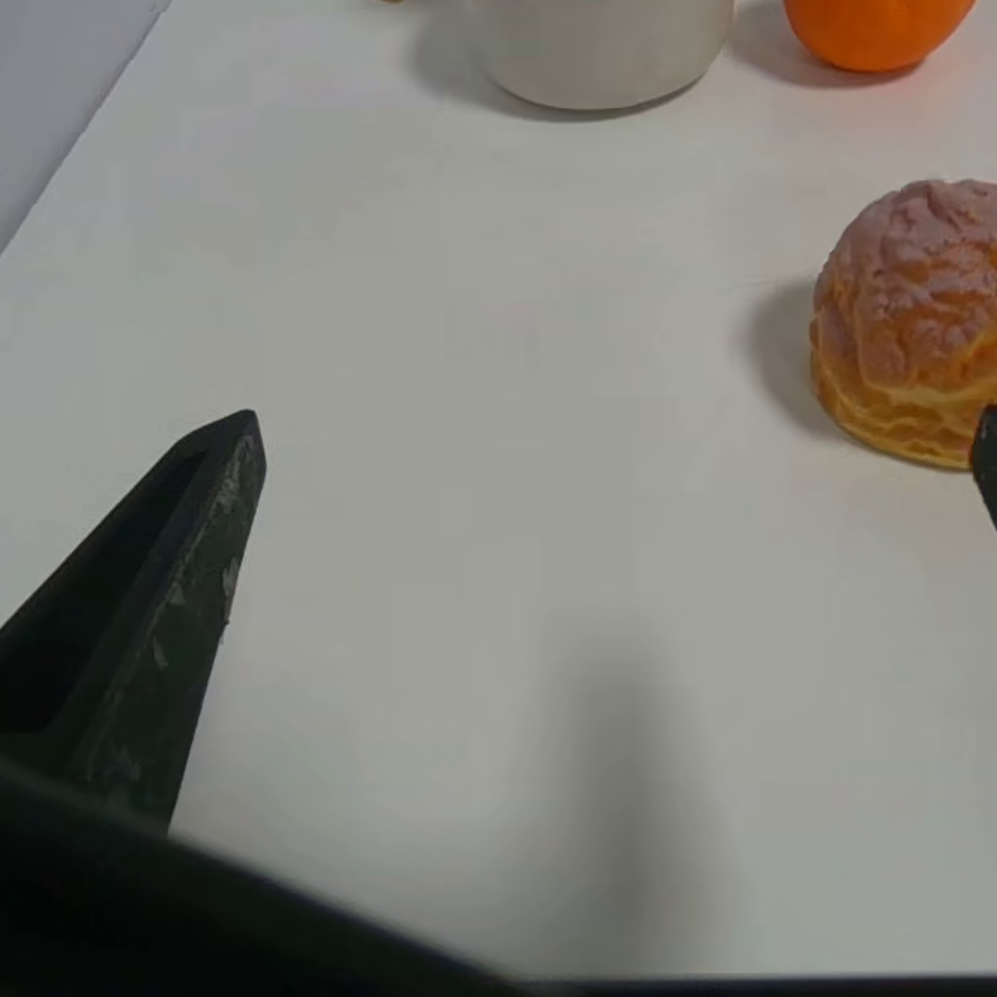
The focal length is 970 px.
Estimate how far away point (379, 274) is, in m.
0.332
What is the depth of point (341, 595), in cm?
25.1
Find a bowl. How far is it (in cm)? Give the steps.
Position in the image: (601, 42)
Edge pixels: (460, 13), (733, 13)
Apparent size = 733 − 460 = 273 px
Real size ≈ 10.4 cm
Distance from the camera = focal length × real size ÷ apparent size = 970 × 10.4 ÷ 273 = 37.0 cm
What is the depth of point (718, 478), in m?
0.260
